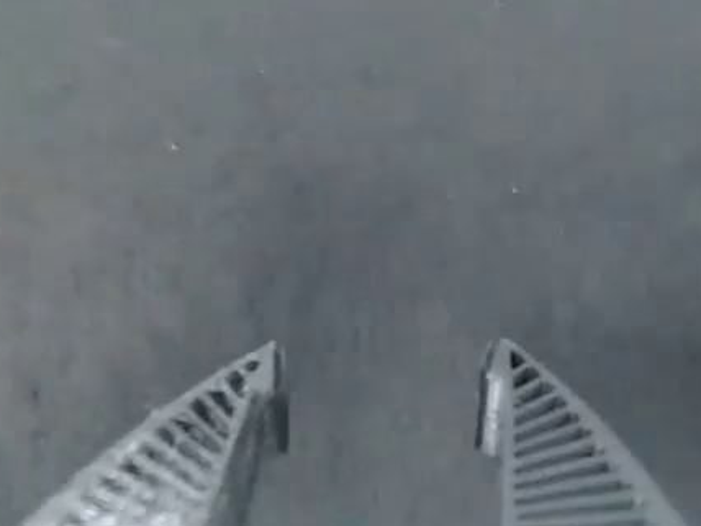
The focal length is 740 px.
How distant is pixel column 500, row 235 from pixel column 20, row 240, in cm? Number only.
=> 15.7
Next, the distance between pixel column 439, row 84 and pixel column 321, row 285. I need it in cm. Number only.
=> 8.1
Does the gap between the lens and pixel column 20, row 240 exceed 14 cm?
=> Yep.
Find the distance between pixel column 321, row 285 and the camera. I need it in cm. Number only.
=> 22.5
